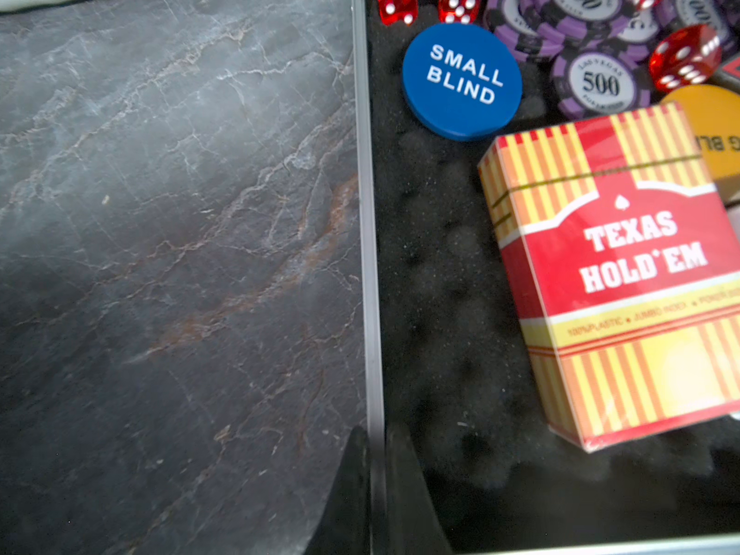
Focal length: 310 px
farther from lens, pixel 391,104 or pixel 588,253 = pixel 391,104
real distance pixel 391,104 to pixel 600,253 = 9.2 cm
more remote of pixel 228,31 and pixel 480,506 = pixel 228,31
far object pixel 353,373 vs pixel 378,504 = pixel 353,373
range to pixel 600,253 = 9.3 cm
